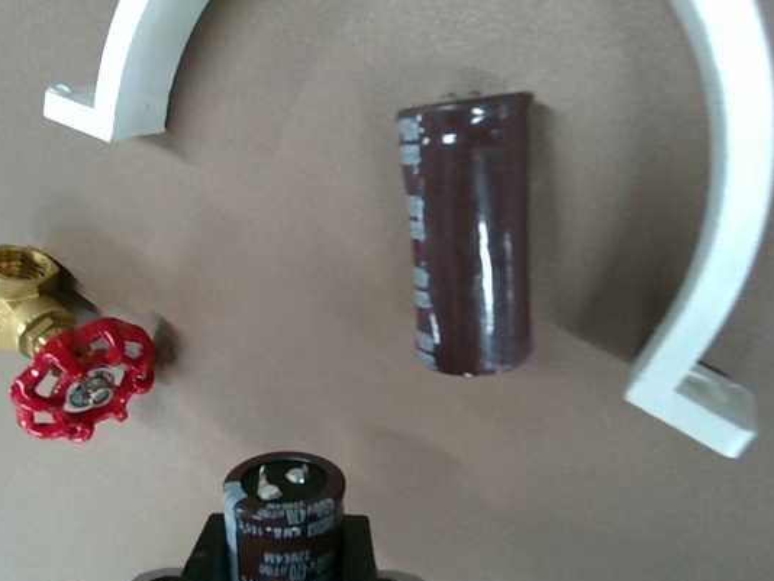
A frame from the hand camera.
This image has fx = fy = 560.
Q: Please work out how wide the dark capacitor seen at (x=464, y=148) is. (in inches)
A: about 1.0 in
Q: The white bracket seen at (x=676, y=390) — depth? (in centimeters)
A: about 12.1 cm
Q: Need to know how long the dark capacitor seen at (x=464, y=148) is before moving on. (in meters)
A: about 0.061 m
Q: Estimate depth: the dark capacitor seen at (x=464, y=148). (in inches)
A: about 4.6 in
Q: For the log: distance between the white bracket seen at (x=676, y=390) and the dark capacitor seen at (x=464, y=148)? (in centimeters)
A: about 6.9 cm
